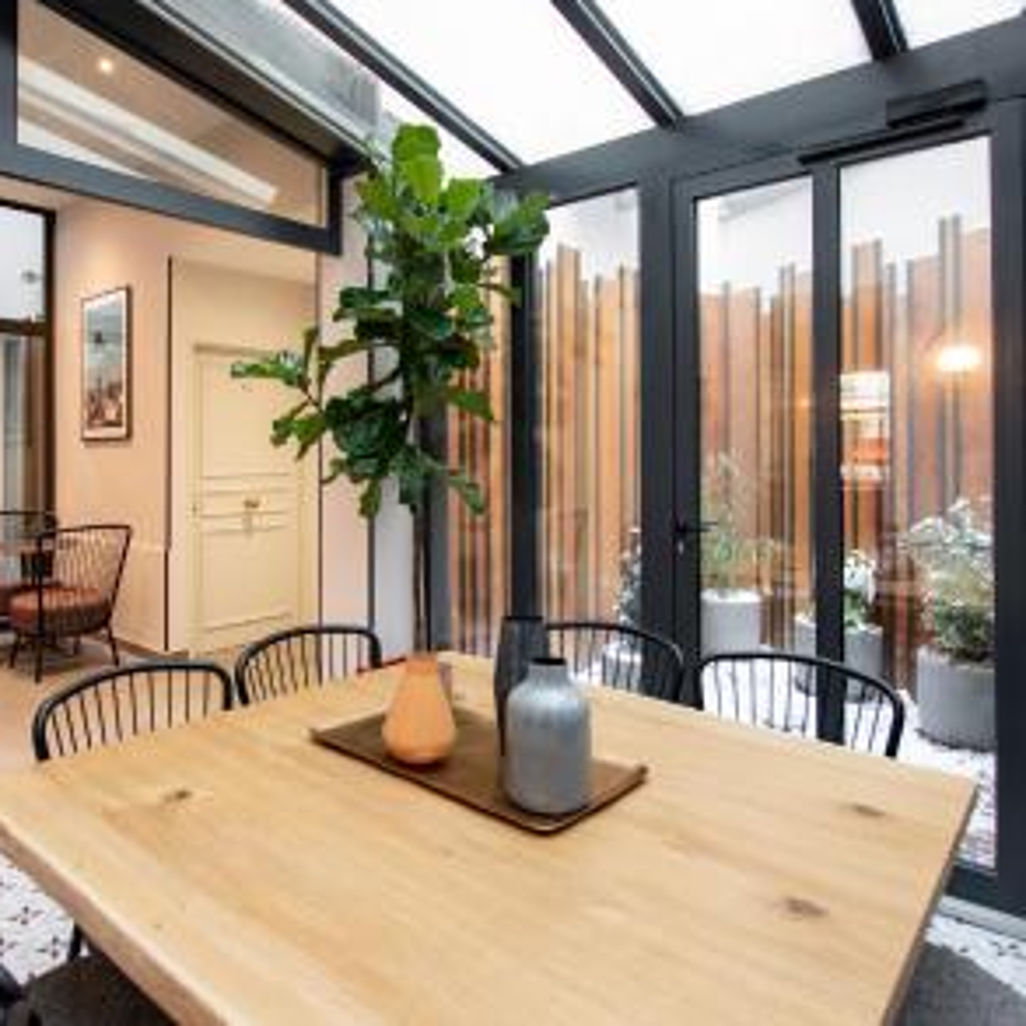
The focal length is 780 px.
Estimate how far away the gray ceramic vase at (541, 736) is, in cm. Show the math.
Endpoints: (547, 656), (546, 815)
True size ≈ 26.6 cm
Apparent size = √((547 − 546)² + (815 − 656)²) = 159 px
Distance from the camera = focal length × true size ÷ apparent size = 780 × 26.6 ÷ 159 = 130.5 cm
